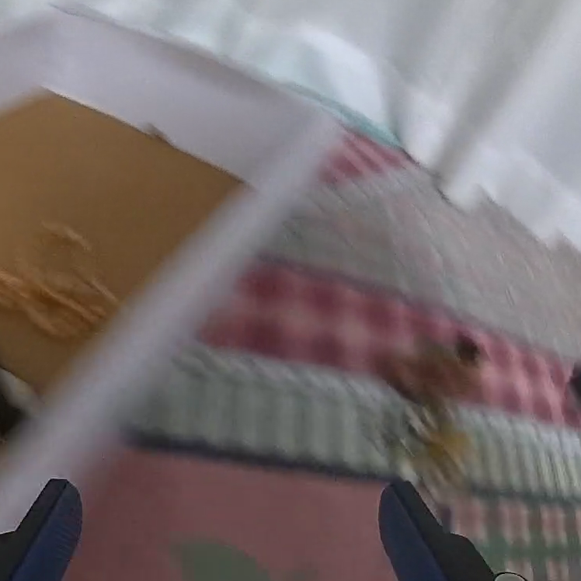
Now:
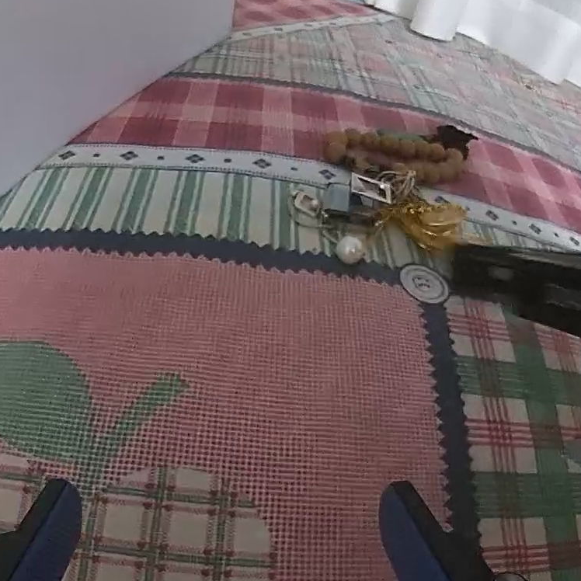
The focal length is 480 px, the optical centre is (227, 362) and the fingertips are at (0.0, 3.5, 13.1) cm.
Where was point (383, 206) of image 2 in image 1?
[425, 435]
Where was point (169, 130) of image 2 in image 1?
[278, 339]
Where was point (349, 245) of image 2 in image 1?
[407, 468]
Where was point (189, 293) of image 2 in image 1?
[315, 507]
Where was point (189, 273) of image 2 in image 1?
[313, 489]
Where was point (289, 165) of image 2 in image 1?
[364, 386]
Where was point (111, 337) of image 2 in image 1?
[271, 539]
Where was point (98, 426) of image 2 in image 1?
out of view
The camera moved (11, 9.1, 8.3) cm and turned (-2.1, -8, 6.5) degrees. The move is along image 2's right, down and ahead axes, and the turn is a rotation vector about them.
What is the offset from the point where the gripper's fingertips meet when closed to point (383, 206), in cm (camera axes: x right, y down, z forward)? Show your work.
In image 1: (425, 435)
Lens distortion: too large to triangulate
Depth by eye ≈ 20.6 cm
Right of the camera ≈ 7.2 cm
Down from the camera ≈ -7.2 cm
Offset = (right, down, depth) - fingertips = (7.2, -7.2, 20.6) - (0.0, 3.5, 13.1) = (7.2, -10.7, 7.5) cm
Between the fingers? no
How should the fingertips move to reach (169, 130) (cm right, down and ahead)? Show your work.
In image 1: (278, 339)
Lens distortion: too large to triangulate
Depth by eye ≈ 23.5 cm
Right of the camera ≈ -3.1 cm
Down from the camera ≈ -12.4 cm
Offset = (right, down, depth) - fingertips = (-3.1, -12.4, 23.5) - (0.0, 3.5, 13.1) = (-3.1, -15.9, 10.4) cm
Between the fingers? no
